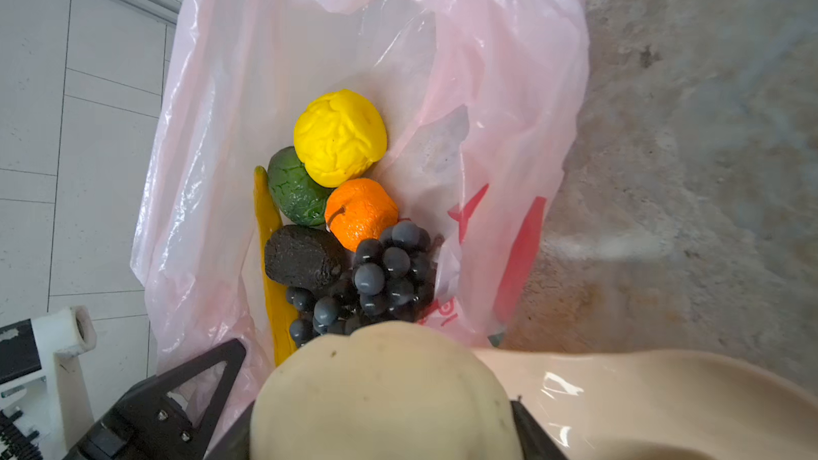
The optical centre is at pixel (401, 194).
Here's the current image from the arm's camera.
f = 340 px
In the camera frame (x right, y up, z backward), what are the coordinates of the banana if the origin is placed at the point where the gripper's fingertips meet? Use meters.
(-0.113, 0.046, -0.229)

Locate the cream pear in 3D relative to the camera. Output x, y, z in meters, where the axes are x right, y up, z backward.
(-0.001, -0.033, -0.074)

